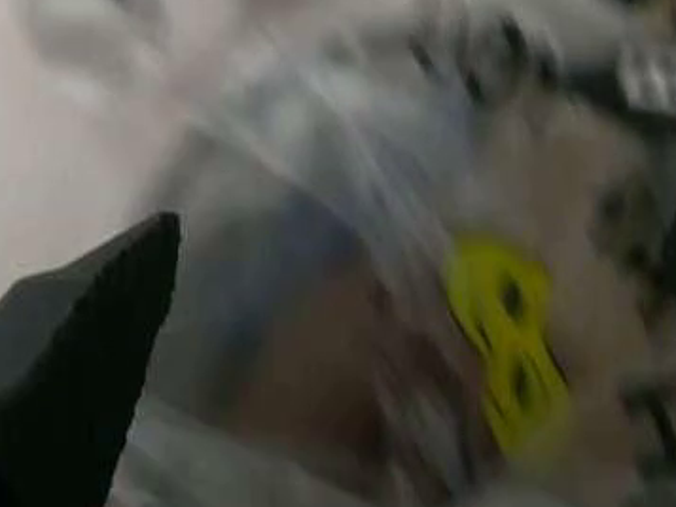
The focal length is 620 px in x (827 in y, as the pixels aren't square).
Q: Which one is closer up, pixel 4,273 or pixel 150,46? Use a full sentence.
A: Of pixel 4,273 and pixel 150,46, the shallower in depth is pixel 150,46.
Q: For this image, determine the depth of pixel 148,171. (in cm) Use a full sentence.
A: The photo places pixel 148,171 at a depth of 50.5 cm.
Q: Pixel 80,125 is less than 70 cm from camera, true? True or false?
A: True.
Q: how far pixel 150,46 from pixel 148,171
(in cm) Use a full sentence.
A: The estimated distance from pixel 148,171 to pixel 150,46 is 12.8 cm.
